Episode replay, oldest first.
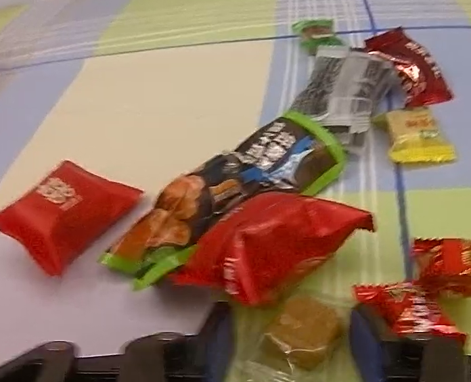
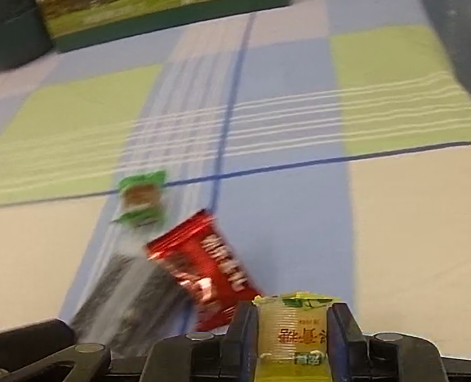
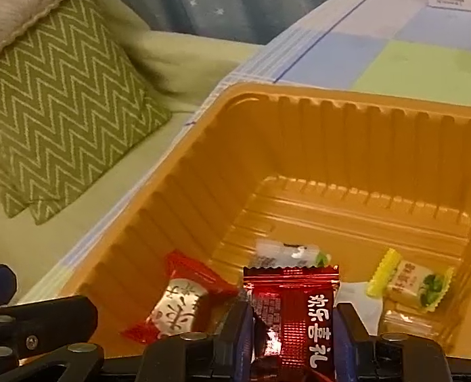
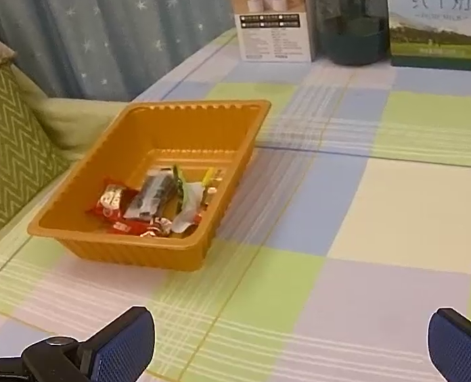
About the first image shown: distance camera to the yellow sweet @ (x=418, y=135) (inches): 8.9
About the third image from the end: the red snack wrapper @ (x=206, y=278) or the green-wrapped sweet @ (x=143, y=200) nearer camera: red snack wrapper
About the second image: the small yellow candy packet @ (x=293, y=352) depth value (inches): 4.9
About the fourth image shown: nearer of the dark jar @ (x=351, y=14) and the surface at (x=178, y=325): surface at (x=178, y=325)
